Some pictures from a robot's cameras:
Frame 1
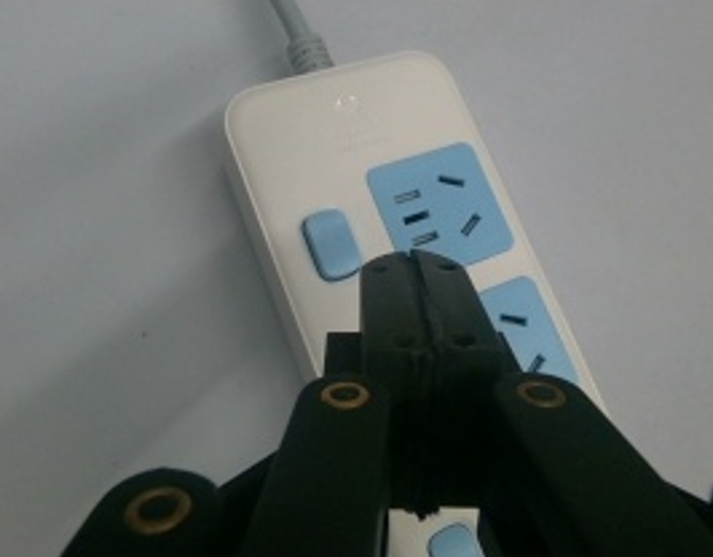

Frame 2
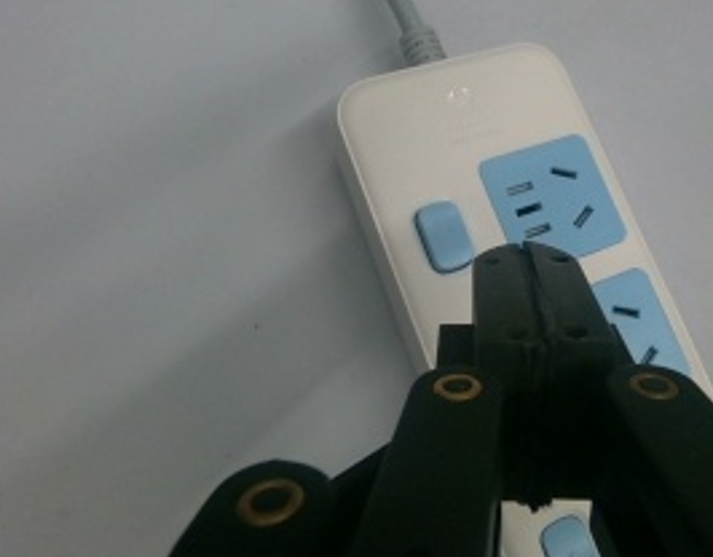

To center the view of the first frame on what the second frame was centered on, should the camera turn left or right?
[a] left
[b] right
[a] left
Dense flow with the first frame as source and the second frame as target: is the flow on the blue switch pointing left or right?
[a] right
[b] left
[a] right
